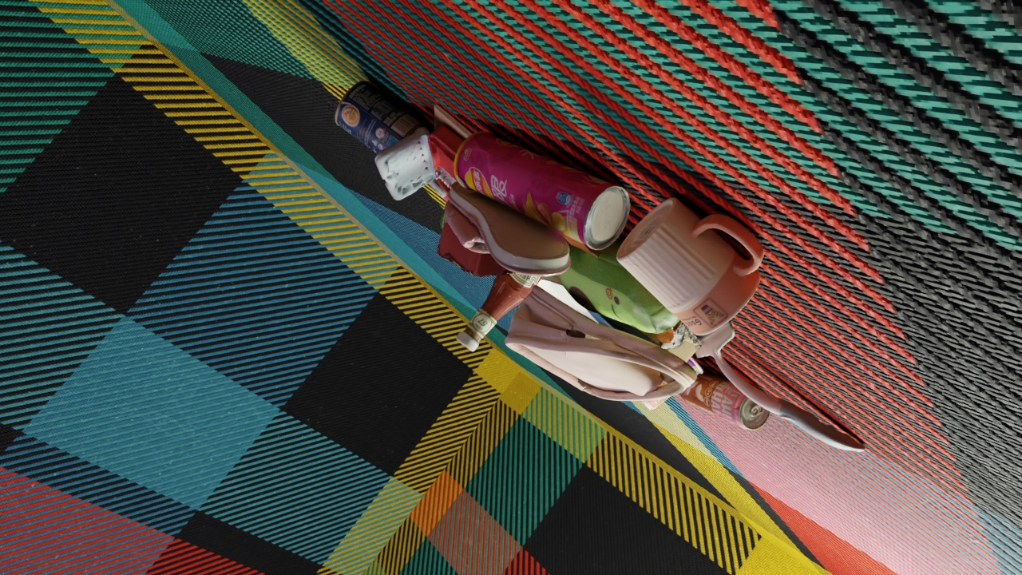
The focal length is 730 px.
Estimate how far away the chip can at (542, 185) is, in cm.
80.1
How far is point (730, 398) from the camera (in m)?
1.063
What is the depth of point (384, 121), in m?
0.997
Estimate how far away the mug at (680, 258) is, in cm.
66.8
